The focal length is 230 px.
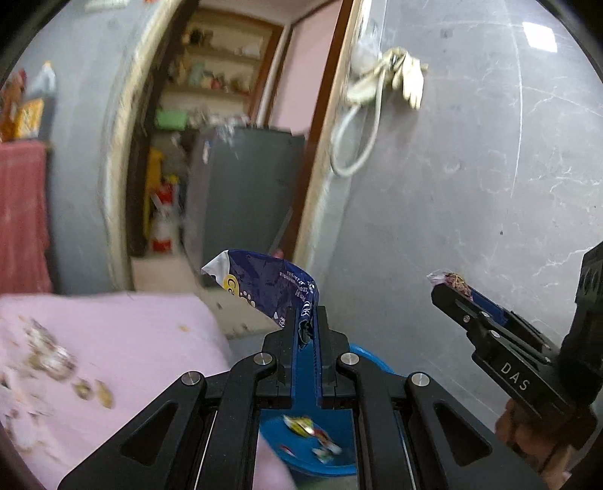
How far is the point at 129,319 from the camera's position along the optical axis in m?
0.228

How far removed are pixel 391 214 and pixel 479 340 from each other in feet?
2.283

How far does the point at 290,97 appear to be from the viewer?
134.6cm

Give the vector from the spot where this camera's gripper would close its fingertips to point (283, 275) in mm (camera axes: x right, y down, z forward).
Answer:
(-12, -21, 20)

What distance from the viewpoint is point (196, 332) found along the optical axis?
250 mm

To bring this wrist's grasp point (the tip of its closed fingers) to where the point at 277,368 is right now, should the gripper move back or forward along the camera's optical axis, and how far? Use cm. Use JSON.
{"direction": "back", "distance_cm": 5.7}

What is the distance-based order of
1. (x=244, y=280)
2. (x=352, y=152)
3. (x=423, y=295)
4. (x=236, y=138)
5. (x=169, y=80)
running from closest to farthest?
1. (x=244, y=280)
2. (x=423, y=295)
3. (x=352, y=152)
4. (x=236, y=138)
5. (x=169, y=80)

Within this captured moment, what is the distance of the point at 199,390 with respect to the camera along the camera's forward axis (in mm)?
56

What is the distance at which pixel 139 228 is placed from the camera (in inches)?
47.44

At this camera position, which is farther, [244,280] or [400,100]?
[400,100]

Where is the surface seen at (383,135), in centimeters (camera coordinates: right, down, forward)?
(29.4, -43.8, 73.4)

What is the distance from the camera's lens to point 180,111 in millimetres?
1402

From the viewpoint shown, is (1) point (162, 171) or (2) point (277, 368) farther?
(1) point (162, 171)

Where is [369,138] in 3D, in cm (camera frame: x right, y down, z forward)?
(23.6, -41.2, 72.9)

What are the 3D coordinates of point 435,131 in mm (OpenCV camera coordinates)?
(414, -384, 561)

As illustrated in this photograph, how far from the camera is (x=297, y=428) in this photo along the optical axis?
0.430 meters

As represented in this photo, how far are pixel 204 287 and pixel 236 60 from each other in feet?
6.111

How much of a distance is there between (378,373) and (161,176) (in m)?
1.719

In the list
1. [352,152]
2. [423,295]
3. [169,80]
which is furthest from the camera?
[169,80]

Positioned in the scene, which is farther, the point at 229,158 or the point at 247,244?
the point at 247,244

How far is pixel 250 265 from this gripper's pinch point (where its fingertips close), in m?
0.058

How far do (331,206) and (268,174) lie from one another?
1.353 ft

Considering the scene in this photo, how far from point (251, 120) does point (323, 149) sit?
1.222 m

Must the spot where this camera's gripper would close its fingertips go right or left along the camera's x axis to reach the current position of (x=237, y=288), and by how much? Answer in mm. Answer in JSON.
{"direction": "left", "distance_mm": 48}

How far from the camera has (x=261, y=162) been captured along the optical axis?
106.1cm

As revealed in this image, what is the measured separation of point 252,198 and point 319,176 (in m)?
0.415

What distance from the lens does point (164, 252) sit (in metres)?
1.416
